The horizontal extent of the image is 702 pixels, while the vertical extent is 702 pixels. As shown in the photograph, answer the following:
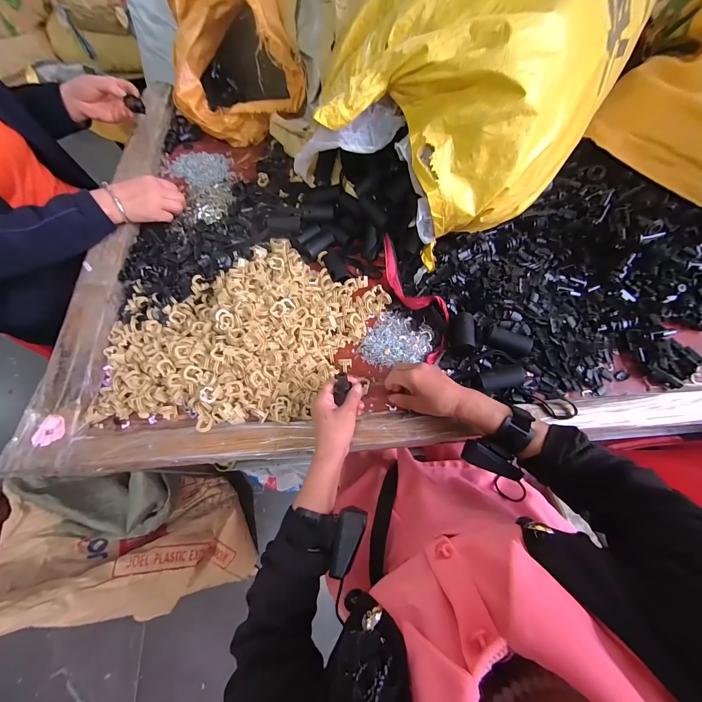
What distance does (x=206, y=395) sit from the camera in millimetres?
441

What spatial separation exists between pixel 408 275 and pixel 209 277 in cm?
35.2

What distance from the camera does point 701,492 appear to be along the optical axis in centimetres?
63.5

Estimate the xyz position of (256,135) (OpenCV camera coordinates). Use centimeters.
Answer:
(-21.3, -48.5, 66.7)

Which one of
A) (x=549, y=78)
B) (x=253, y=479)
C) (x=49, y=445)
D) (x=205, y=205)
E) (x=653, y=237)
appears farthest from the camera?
(x=253, y=479)

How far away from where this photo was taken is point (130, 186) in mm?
525

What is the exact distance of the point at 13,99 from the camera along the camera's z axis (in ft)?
1.856

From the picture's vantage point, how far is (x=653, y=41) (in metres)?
0.597

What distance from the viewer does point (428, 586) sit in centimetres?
22.5

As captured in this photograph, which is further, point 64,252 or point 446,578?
point 64,252

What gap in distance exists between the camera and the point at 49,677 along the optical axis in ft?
2.940

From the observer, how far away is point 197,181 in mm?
643

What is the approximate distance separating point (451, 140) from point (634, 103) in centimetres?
41.9

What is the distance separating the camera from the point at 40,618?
52.0cm

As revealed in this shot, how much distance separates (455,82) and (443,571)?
511 mm

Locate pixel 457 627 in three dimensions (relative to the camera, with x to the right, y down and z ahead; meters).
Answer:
(0.069, 0.178, 0.192)

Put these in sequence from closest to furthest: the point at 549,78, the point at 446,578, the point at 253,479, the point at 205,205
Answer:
1. the point at 446,578
2. the point at 549,78
3. the point at 205,205
4. the point at 253,479

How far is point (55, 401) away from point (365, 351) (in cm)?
47.3

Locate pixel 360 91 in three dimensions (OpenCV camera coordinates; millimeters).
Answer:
(13, -338, 386)

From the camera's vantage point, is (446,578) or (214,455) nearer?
(446,578)

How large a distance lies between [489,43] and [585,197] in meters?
0.337

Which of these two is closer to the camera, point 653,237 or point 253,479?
point 653,237

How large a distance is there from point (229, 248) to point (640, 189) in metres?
0.699
